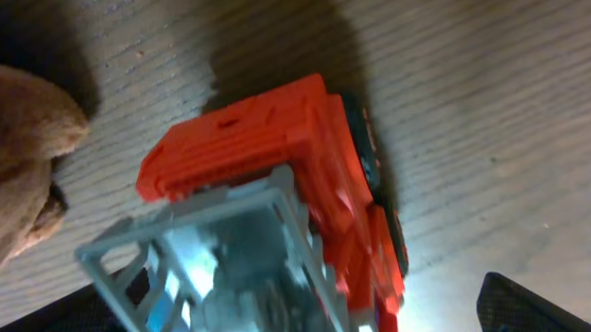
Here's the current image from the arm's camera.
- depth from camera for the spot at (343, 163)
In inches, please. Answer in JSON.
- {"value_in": 3.6}
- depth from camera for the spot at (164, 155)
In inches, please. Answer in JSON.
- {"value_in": 3.5}
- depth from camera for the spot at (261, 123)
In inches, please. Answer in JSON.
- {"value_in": 3.3}
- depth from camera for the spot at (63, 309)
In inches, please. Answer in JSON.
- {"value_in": 2.7}
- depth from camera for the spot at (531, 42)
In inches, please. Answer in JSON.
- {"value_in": 4.3}
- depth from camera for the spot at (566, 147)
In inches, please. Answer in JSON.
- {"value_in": 4.9}
